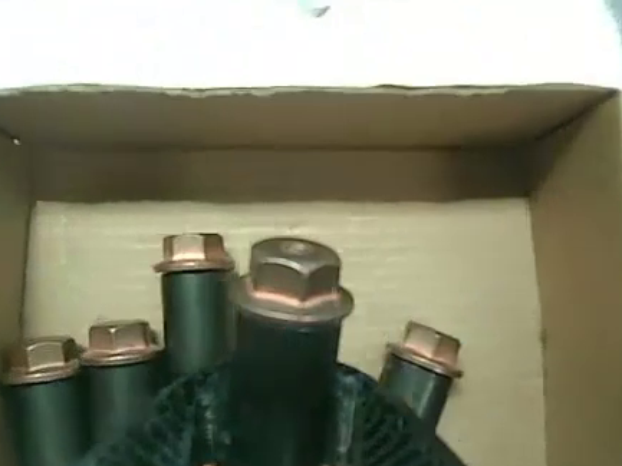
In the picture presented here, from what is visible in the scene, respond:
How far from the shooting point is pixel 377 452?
0.10 metres

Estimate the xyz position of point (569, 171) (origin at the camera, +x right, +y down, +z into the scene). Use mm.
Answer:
(63, -15, 160)

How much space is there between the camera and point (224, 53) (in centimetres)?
19.0

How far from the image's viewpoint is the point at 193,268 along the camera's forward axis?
0.16 m

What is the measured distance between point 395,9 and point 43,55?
0.336 feet

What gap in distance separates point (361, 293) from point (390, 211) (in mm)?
25

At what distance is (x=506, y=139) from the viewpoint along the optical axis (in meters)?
0.18

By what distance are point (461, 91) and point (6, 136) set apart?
0.362 feet

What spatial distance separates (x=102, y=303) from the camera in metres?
0.18

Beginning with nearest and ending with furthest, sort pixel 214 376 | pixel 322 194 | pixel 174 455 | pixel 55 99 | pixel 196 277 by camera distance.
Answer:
1. pixel 174 455
2. pixel 214 376
3. pixel 55 99
4. pixel 196 277
5. pixel 322 194

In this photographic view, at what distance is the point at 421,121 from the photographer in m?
0.16

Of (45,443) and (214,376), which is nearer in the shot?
(214,376)

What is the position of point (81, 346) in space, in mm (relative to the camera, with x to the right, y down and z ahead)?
(-62, 31, 174)

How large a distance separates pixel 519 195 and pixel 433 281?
0.04 m

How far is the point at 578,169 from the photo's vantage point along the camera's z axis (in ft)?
0.51

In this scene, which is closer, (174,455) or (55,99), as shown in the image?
(174,455)

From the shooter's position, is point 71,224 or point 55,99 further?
point 71,224

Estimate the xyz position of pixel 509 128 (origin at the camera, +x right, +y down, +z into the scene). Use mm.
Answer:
(50, -27, 166)

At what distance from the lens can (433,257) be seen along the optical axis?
182 mm

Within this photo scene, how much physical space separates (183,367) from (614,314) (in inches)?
3.98

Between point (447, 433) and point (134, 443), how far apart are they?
4.11 inches

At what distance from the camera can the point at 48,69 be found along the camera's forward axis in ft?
0.62

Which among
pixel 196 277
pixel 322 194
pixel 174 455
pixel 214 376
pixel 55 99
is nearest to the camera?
pixel 174 455
